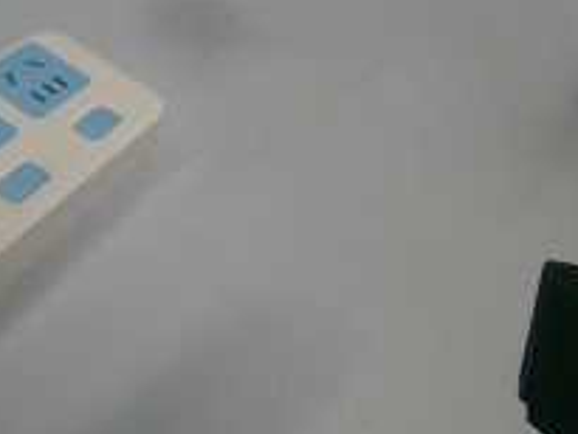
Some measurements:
<question>Determine whether the surface at (x=105, y=297) is positioned farther from the camera than the surface at (x=221, y=125).
[1] No [2] Yes</question>
<answer>[1] No</answer>
<question>Determine whether the surface at (x=514, y=252) is positioned farther from the camera than the small blue button @ (x=23, y=181).
[1] No [2] Yes</question>
<answer>[2] Yes</answer>
<question>Determine whether the surface at (x=153, y=429) is positioned farther from the camera than the surface at (x=97, y=114).
[1] Yes [2] No</question>
<answer>[2] No</answer>
<question>Give the depth of the surface at (x=83, y=91) relative to the camera.
[1] 37.5 cm [2] 23.9 cm</question>
<answer>[2] 23.9 cm</answer>
<question>what is distance of the surface at (x=289, y=353) to the camera
[1] 23.5 cm [2] 36.4 cm</question>
<answer>[1] 23.5 cm</answer>
<question>Quick check: how far is the surface at (x=83, y=91) from the small blue button @ (x=23, y=181)?
[1] 2.6 cm [2] 5.3 cm</question>
<answer>[2] 5.3 cm</answer>
